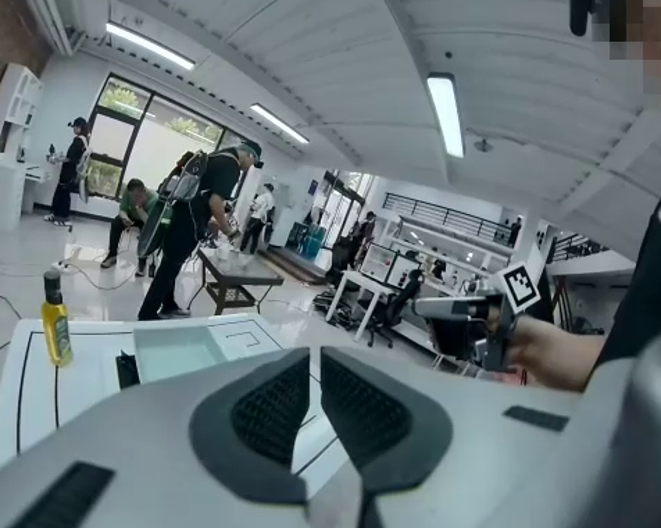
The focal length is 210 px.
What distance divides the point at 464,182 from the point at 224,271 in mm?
3869

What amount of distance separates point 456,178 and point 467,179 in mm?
194

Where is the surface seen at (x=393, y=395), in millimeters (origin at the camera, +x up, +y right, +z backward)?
(-54, 26, -78)

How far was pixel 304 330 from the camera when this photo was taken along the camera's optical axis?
2.362 metres

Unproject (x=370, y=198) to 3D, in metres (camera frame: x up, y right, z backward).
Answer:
(1.567, 0.961, -4.830)

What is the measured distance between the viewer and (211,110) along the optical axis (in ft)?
10.090

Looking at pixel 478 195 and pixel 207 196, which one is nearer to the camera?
pixel 207 196

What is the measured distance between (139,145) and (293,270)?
12.511 feet

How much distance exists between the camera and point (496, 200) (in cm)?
294.0

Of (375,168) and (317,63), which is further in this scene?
(375,168)

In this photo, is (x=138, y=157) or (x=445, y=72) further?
(x=138, y=157)

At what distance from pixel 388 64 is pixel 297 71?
1.133 m

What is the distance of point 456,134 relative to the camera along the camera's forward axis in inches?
65.96

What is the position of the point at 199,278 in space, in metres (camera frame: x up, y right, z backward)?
(-0.217, -1.749, -2.499)

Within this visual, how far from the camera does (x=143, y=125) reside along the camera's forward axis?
2.410 metres

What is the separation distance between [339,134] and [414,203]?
2356 mm

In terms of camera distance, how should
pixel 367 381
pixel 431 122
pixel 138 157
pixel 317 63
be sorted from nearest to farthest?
1. pixel 367 381
2. pixel 317 63
3. pixel 431 122
4. pixel 138 157

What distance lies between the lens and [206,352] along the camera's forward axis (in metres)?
0.374

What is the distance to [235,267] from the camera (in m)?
1.574

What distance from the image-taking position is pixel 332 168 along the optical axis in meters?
4.346

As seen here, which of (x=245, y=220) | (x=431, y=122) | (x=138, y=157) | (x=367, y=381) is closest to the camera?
(x=367, y=381)

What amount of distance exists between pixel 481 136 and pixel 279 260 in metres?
4.028

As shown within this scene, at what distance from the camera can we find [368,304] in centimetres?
290.5
